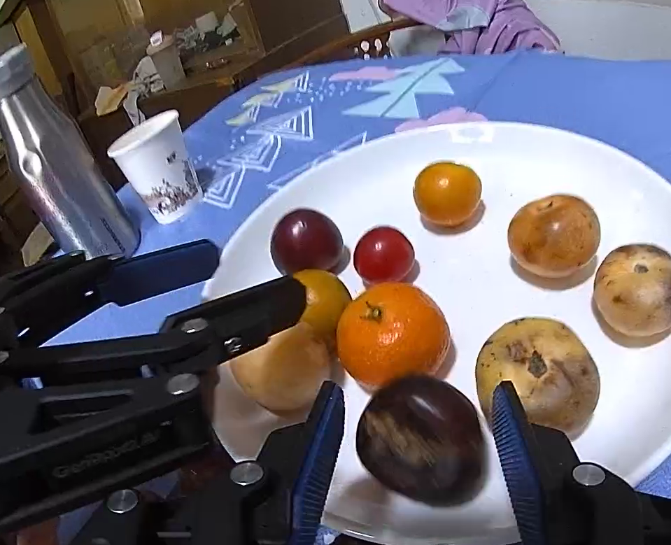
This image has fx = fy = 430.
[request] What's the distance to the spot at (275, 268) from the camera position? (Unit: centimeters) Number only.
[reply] 25.4
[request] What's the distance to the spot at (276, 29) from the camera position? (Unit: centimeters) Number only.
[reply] 107.1
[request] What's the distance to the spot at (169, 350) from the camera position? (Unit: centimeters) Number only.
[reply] 10.3
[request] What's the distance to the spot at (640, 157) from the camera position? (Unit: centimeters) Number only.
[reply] 24.2
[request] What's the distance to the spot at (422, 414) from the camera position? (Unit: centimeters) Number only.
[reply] 11.5
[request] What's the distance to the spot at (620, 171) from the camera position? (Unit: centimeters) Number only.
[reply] 20.0
